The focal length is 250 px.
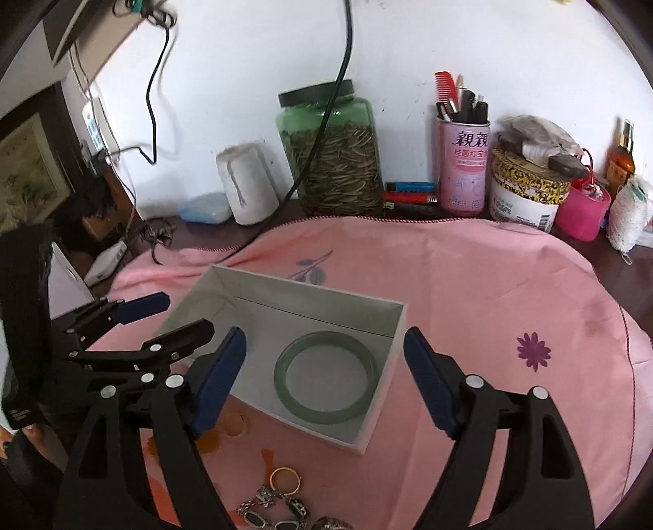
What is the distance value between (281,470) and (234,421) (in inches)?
2.12

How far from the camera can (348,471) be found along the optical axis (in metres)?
0.119

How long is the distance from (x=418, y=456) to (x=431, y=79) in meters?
0.363

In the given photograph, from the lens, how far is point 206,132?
346 millimetres

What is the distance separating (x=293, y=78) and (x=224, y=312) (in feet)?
0.987

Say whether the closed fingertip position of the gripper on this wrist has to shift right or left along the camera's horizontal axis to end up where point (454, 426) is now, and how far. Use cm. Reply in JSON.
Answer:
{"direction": "right", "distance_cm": 3.3}

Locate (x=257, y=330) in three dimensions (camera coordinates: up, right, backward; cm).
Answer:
(-5.7, -6.0, -21.5)

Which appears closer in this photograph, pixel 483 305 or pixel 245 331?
pixel 483 305

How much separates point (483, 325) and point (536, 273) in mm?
91

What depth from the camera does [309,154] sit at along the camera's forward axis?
0.252 meters

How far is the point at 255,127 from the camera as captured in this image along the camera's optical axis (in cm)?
32.6

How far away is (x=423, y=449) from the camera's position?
11.8cm

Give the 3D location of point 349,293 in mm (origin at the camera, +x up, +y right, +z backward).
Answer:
(-18, 17, -168)

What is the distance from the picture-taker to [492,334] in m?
0.160

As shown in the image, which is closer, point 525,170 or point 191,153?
point 525,170

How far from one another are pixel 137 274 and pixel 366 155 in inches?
14.42

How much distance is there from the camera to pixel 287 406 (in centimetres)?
16.1

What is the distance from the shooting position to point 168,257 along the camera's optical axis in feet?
1.141

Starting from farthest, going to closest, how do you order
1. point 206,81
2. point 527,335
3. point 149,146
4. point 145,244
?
point 145,244 → point 149,146 → point 206,81 → point 527,335

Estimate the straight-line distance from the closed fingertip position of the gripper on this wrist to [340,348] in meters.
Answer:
0.064

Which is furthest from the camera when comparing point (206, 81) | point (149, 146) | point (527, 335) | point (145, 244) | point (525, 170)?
point (145, 244)

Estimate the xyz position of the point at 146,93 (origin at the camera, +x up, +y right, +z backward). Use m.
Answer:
(0.301, -0.309, -0.271)

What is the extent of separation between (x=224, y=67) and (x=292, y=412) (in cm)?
42.6

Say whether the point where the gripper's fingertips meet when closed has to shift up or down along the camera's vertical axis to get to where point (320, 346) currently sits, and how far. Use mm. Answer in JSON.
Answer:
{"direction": "down", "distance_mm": 26}

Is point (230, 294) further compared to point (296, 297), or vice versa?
point (230, 294)

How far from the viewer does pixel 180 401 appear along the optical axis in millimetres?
61

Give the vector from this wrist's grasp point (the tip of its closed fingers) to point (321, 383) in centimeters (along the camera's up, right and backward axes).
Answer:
(-4.9, -0.3, -4.0)
